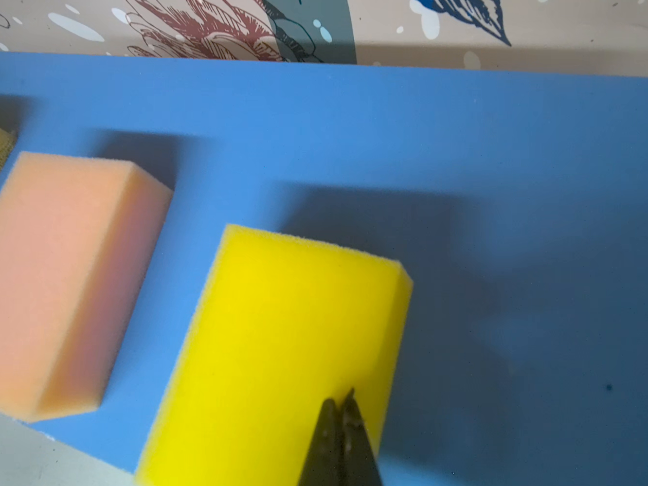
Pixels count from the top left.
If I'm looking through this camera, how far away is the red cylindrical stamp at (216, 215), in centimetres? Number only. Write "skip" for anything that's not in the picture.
skip
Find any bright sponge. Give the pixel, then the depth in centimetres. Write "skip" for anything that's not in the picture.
(278, 344), 10.8 cm
